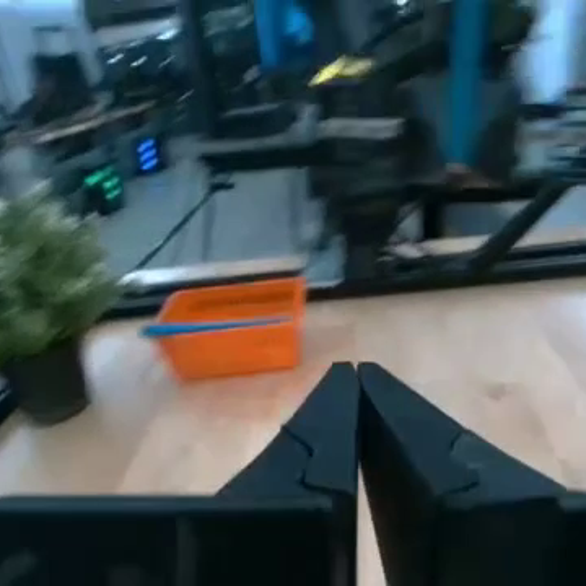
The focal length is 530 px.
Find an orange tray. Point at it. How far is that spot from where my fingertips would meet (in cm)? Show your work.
Where the fingertips would meet: pixel (359, 389), depth: about 11.0 cm
Orange tray: pixel (258, 349), depth: about 51.7 cm
Ahead = object depth - fingertip depth = 51.7 - 11.0 = 40.7 cm
Right of the fingertips: about -6.1 cm
Down from the fingertips: about 3.1 cm
Total distance = sqrt(ahead^2 + right^2 + down^2) = sqrt(40.7^2 + (-6.1)^2 + 3.1^2) = 41.3 cm
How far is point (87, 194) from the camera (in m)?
4.70
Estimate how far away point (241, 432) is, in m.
0.45
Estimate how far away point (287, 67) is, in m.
1.03
